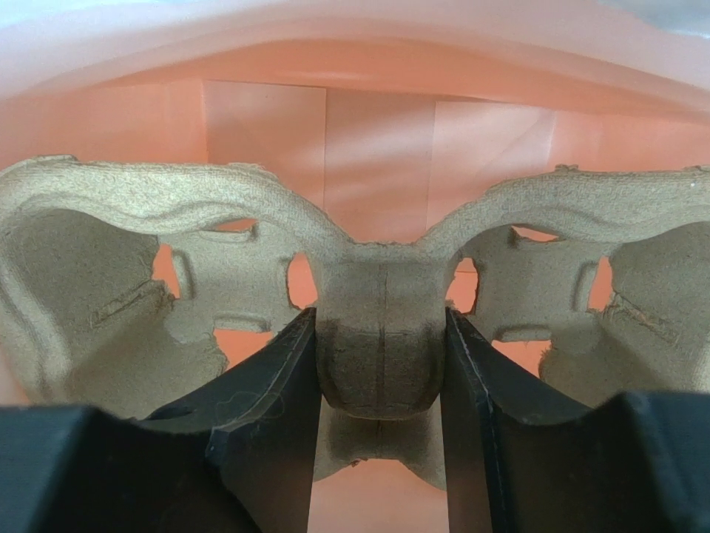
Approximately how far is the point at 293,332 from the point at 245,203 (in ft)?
0.113

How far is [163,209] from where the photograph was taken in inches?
4.28

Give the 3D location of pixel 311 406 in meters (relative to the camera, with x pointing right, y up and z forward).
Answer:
(-0.010, -0.034, 0.116)

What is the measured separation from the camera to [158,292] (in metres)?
0.169

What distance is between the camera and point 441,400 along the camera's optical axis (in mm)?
120

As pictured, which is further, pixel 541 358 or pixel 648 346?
pixel 541 358

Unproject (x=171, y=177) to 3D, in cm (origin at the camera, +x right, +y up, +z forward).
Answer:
(-4.0, 1.9, 10.5)

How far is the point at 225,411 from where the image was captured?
0.072 m

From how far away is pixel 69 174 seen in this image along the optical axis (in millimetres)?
107

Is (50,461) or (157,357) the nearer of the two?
(50,461)

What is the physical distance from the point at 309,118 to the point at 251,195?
0.618 feet

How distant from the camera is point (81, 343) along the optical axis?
14.4 cm

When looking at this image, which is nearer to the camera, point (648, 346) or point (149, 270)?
point (648, 346)

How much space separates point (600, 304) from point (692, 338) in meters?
0.037

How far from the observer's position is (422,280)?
113mm

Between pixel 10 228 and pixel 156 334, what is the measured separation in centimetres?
6.5

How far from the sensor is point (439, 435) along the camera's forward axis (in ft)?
0.449
